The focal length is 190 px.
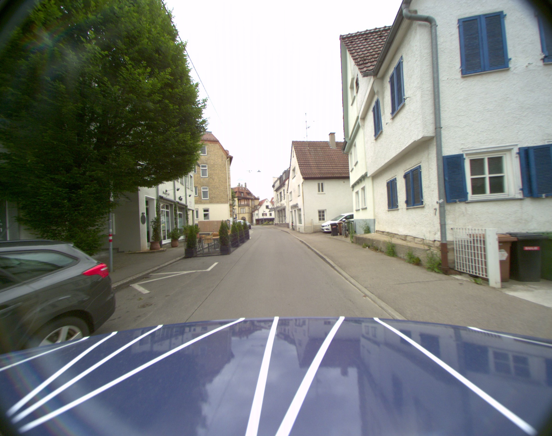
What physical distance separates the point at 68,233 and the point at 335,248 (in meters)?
9.35

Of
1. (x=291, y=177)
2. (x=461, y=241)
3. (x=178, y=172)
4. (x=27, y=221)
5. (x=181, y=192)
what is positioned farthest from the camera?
(x=291, y=177)

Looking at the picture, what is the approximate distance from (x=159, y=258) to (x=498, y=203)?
37.1ft

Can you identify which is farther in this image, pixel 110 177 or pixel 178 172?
pixel 178 172

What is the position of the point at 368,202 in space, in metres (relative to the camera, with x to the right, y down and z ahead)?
(4.67, -0.92, 9.91)

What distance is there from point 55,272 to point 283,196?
32316 mm

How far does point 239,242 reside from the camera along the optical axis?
12.8 metres

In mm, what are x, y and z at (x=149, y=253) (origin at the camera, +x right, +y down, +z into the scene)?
(-6166, 1626, 9353)

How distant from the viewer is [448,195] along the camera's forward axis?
13.9 ft

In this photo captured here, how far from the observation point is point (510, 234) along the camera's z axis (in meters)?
4.06

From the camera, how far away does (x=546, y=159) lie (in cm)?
388

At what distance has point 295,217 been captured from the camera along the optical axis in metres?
21.8

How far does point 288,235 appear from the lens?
1809 centimetres

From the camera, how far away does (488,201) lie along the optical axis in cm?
423

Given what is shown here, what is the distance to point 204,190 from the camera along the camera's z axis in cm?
2957

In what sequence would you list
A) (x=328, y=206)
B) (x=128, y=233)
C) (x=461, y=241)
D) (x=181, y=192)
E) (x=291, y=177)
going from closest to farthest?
1. (x=461, y=241)
2. (x=128, y=233)
3. (x=181, y=192)
4. (x=328, y=206)
5. (x=291, y=177)

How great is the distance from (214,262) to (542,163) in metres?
9.39

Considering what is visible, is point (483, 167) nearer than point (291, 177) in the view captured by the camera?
Yes

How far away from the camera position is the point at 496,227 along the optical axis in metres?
4.11

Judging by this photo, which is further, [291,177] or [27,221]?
[291,177]

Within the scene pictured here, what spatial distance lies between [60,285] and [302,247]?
373 inches

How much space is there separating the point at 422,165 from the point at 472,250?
90.1 inches

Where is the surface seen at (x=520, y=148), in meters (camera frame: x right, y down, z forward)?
(5.11, -1.50, 4.06)
